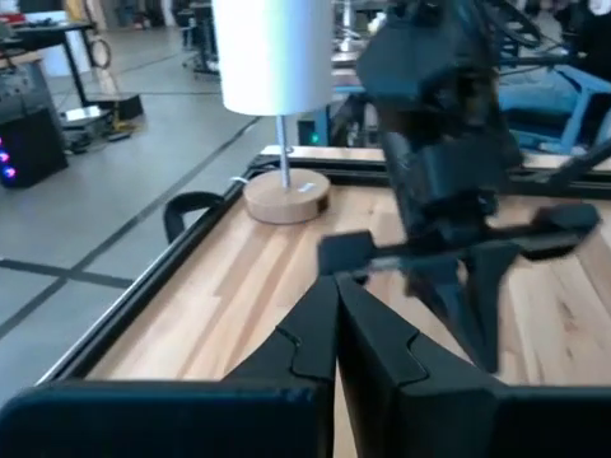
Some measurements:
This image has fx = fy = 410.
Say the depth of the spot at x=278, y=42. In m, please.
Answer: 0.508 m.
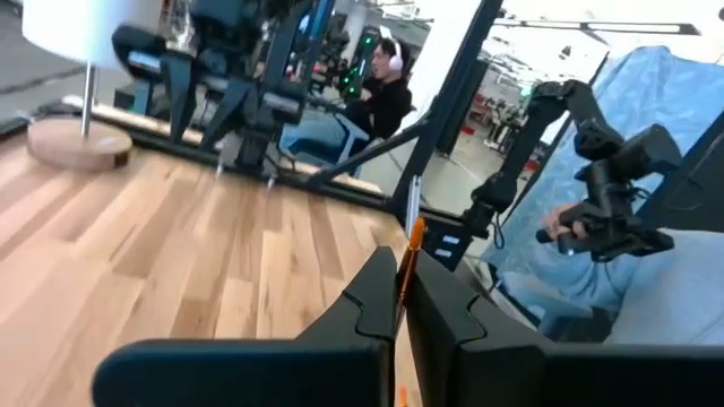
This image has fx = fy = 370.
Say the depth of the spot at x=379, y=319. In m, please.
Answer: 0.065 m.
